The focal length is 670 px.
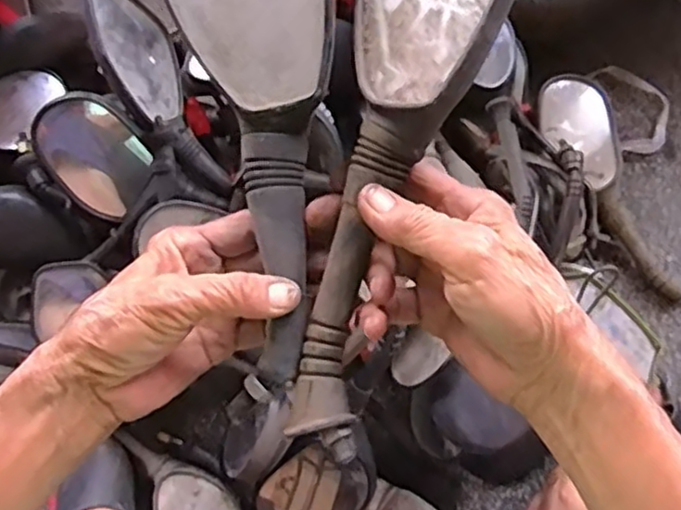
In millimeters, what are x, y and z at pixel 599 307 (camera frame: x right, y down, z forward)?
(276, 56, 721)

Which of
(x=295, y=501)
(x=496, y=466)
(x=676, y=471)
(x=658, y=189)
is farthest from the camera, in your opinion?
(x=295, y=501)

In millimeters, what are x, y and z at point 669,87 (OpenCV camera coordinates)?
(401, -205, 823)

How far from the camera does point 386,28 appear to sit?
0.316 meters

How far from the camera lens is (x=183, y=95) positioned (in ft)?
2.210

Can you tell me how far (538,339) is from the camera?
0.277 metres

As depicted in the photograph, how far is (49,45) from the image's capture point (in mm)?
762

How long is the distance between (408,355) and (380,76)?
1.225ft

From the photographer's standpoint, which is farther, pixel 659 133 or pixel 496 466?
pixel 659 133

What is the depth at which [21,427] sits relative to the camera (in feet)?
1.006

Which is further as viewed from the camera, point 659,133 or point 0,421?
point 659,133

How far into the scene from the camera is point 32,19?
0.743 m

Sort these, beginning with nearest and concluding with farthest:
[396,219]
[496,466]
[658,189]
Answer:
[396,219]
[496,466]
[658,189]

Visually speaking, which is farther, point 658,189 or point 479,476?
point 658,189

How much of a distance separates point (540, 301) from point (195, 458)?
0.529m

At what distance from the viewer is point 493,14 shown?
11.08 inches

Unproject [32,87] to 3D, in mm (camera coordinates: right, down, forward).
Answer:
(-343, -187, 748)

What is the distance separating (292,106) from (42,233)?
0.488m

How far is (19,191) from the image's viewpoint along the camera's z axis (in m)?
0.688

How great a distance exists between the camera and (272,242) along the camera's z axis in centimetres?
33.0

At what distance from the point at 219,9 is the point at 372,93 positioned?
89 millimetres

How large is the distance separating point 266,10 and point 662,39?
69.3 cm

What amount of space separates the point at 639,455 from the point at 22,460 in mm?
265
